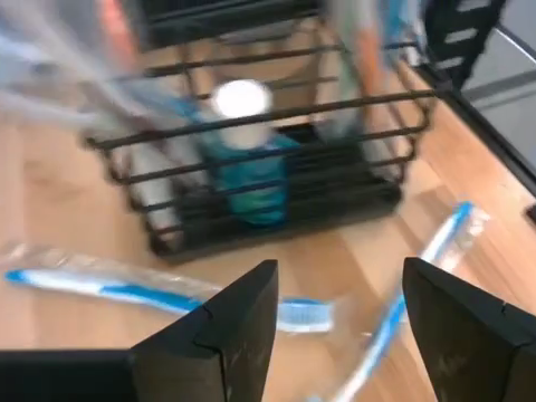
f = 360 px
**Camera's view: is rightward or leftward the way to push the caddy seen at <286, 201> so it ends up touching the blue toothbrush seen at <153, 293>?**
leftward

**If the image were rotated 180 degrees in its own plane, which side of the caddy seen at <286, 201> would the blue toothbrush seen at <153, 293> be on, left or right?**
right

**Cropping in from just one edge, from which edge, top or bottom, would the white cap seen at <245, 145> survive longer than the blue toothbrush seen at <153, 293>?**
bottom

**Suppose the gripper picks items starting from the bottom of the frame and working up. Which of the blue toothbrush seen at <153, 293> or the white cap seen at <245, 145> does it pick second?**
the white cap

